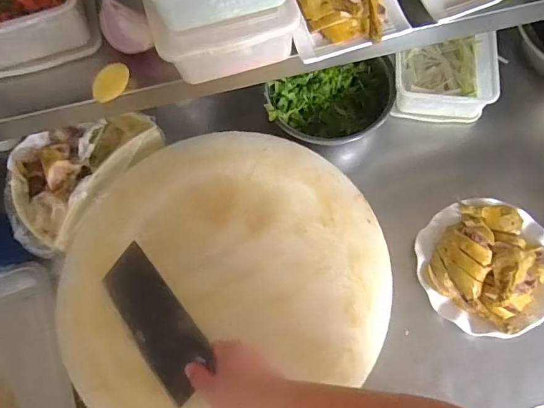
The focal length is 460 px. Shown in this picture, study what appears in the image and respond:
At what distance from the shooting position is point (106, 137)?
0.769 metres

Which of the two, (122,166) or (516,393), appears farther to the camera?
(122,166)

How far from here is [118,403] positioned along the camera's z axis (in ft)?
2.060

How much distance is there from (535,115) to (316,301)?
54.0 centimetres

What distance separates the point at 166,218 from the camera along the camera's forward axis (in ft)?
2.344

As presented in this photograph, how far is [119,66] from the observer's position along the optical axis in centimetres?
59.4

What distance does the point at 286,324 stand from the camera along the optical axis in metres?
0.646

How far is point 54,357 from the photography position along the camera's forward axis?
66.3cm

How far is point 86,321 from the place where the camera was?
66.3cm

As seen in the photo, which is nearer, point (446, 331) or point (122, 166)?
point (446, 331)

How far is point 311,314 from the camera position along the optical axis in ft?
2.116

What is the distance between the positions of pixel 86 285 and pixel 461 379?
1.817ft

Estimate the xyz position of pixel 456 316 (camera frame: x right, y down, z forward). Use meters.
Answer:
(0.276, 0.168, 0.666)

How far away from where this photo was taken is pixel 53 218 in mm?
710

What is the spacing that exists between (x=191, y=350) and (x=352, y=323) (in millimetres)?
217

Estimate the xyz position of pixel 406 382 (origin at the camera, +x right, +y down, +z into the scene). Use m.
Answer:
(0.202, 0.265, 0.671)

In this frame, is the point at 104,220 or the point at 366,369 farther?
the point at 104,220

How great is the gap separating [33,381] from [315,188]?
49.7 cm

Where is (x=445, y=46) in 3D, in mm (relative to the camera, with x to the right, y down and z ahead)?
(328, -297, 831)

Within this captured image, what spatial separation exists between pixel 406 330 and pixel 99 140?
568 mm

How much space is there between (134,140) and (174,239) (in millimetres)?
174
